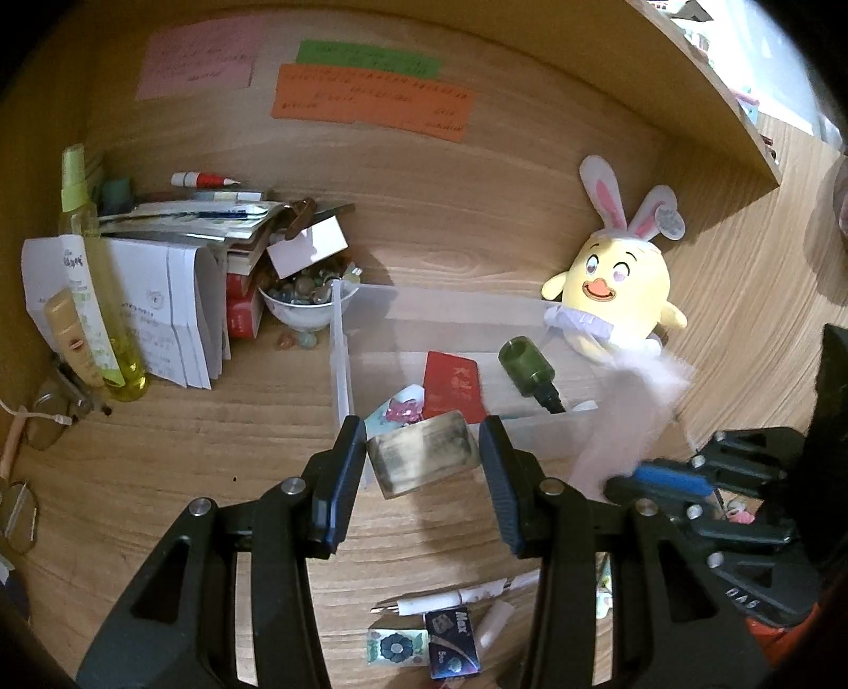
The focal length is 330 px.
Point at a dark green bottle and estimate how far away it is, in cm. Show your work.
Pixel: (528, 369)
Edges: (517, 389), (551, 366)
Apparent span = sqrt((551 - 517)^2 + (389 - 366)^2) = 41 px
Actual span ≈ 4.0 cm
Depth = focal length * actual span / apparent span = 330 * 4.0 / 41 = 32.2 cm
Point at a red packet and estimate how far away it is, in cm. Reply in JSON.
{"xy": [451, 379], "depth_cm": 31.1}
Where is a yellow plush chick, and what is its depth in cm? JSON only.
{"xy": [616, 281], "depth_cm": 34.3}
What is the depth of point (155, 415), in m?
0.20
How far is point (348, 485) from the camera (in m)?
0.09
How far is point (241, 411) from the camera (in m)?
0.24
